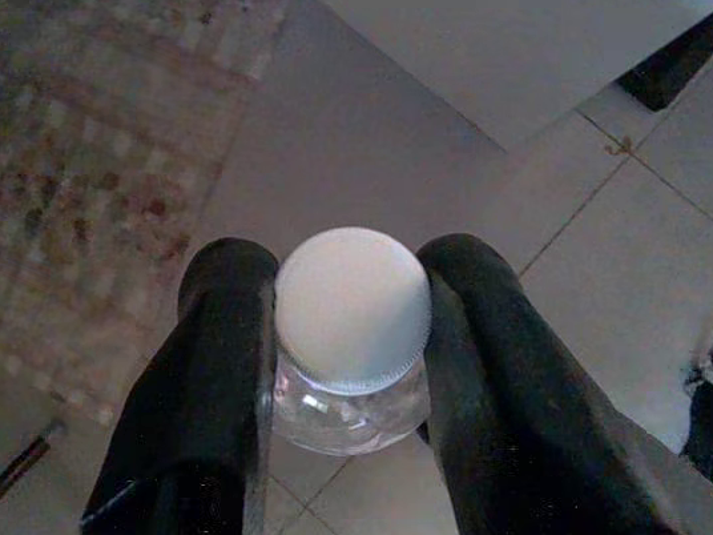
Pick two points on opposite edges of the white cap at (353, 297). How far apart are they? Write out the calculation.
Real size ~ 2.7 cm
Edges: (353, 228), (353, 394)
Apparent size = 394 - 228 = 166 px
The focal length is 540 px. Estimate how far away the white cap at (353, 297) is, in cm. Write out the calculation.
Distance from the camera = focal length * real size / apparent size = 540 * 2.7 / 166 = 8.8 cm
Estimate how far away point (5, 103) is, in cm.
73.2
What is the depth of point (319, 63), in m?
0.668
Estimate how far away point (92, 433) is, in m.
0.720
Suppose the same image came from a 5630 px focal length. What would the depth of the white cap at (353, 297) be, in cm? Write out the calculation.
Distance from the camera = focal length * real size / apparent size = 5630 * 2.7 / 166 = 91.6 cm
